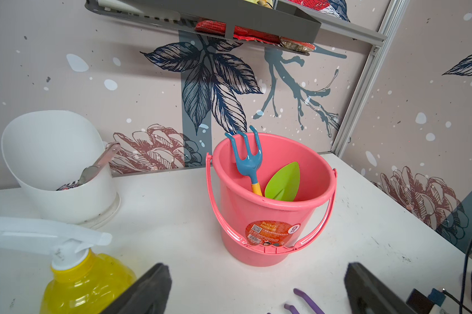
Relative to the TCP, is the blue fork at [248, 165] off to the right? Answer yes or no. No
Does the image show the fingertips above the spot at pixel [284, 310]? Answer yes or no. Yes.
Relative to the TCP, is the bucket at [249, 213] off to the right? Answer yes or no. No
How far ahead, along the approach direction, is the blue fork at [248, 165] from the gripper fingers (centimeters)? About 27.3 cm, forward only.
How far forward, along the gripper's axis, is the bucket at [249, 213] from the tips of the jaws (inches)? The bucket at [249, 213] is 5.7 in ahead.
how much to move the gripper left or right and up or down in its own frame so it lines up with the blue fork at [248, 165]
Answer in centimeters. It's 2.1 cm to the left and 8.6 cm down in the gripper's frame.
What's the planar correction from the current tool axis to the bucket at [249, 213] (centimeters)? To line the gripper up with the bucket at [249, 213] in its own frame, it should move 1.2 cm to the left and 9.1 cm down.
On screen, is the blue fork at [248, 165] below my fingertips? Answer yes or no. No.
